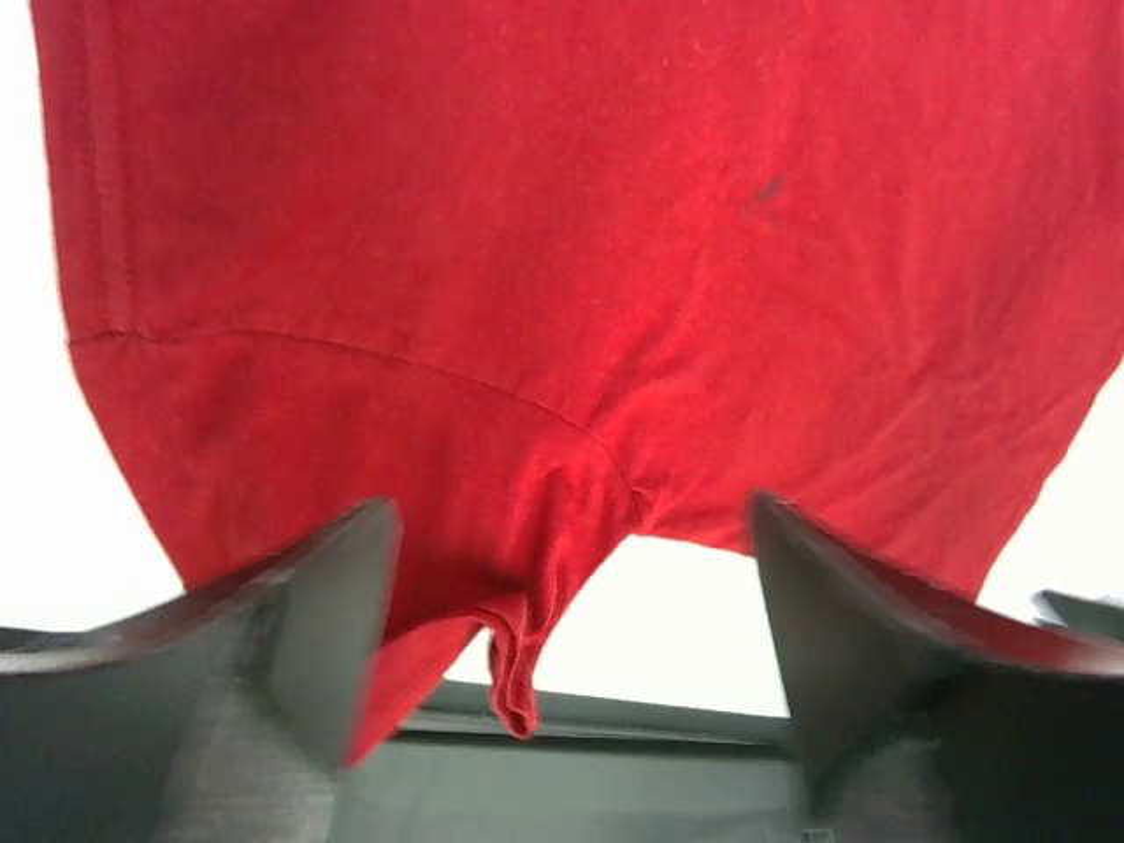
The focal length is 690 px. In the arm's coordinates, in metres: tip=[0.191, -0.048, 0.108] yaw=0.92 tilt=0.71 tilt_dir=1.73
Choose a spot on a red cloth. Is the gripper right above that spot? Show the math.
Red cloth: at (559, 276)
Where the gripper would land: (414, 384)
Gap right in the image ≈ 0.055 m
Gap up in the image ≈ 0.030 m
Image right, in the arm's axes = (cos(yaw), sin(yaw)) = (cos(0.92), sin(0.92)) = (0.606, 0.796)
Image up, in the arm's axes = (-sin(yaw), cos(yaw)) = (-0.796, 0.606)
Move = gap right × image right + gap up × image up = 0.055 × (0.606, 0.796) + 0.030 × (-0.796, 0.606) = (0.009, 0.062) m
Goal = tip + move = (0.191, -0.048) + (0.009, 0.062) = (0.200, 0.014) m
Distance to move = √(0.009² + 0.062²) = 0.063 m
Lined up (within 0.02 m)? 0.063 ≥ 0.02, so no
